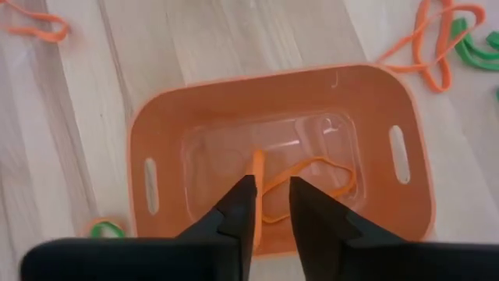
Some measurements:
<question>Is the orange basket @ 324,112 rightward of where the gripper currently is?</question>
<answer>Yes.</answer>
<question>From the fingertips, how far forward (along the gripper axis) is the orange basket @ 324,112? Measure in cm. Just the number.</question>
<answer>9</answer>
